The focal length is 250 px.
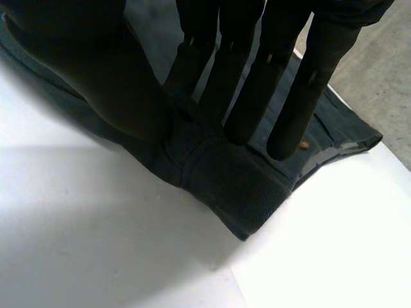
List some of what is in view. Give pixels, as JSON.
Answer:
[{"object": "shorts", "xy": [238, 179]}]

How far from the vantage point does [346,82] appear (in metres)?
0.59

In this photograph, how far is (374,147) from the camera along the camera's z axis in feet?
1.50

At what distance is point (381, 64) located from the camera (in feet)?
1.75

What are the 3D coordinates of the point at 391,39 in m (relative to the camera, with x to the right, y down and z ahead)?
(0.391, -0.234, 0.521)

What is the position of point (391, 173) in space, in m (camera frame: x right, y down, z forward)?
(0.314, 0.035, 0.417)

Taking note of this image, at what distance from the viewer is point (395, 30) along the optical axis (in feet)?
1.69

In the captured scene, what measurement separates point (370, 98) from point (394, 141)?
0.11 m

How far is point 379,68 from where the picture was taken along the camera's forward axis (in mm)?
536

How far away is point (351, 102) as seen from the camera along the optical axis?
576mm

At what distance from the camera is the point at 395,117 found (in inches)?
20.29

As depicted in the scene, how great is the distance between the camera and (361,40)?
0.56m
